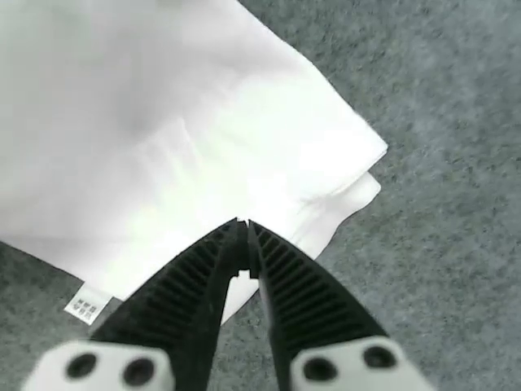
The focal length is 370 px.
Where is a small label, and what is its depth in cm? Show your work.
Pixel: (89, 301)
Endpoints: (75, 294), (99, 312)
Apparent span = sqrt((99 - 75)^2 + (312 - 294)^2) = 30 px
Actual span ≈ 1.6 cm
Depth = focal length * actual span / apparent span = 370 * 1.6 / 30 = 19.7 cm
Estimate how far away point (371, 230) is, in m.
0.198
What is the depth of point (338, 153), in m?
0.184
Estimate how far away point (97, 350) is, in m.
0.076
